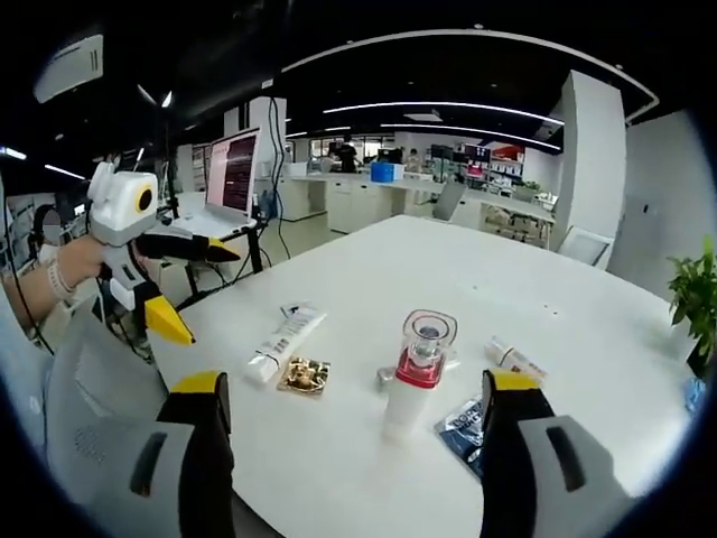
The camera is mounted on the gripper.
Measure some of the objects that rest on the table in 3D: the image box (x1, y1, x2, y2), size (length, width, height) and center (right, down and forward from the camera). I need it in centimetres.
white bottle with red cap: [383, 310, 457, 437]; [3.7, 3.4, 16.2]; [4.8, 11.6, 19.1] cm
white tube: [242, 306, 326, 384]; [17.1, 4.6, 2.9]; [-10.9, 11.4, 34.1] cm

